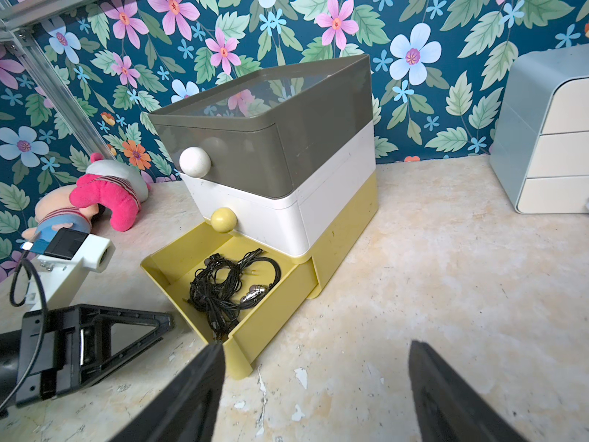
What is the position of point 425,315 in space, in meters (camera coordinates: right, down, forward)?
(0.143, 0.095, 0.262)

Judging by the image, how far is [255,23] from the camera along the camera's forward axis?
469mm

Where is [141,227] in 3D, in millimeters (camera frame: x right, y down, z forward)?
(-332, 12, 564)

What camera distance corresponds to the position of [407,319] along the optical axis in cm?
26.3

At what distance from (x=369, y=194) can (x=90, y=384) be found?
13.97 inches

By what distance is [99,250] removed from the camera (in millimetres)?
266

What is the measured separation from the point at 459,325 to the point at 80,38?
880 millimetres

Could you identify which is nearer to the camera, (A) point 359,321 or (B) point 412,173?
(A) point 359,321

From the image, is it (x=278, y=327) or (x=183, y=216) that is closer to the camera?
(x=278, y=327)

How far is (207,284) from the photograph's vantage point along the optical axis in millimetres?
338

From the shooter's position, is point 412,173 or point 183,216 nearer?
point 412,173

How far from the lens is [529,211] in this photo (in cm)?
32.1

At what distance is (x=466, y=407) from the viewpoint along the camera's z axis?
0.06 m

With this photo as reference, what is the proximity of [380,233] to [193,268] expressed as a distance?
11.35 inches

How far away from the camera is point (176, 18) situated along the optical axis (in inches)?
19.80

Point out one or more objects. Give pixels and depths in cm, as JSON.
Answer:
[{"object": "floor", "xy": [480, 286], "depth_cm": 26.9}]

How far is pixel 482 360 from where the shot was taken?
0.22 meters

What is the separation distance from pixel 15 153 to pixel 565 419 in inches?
39.98
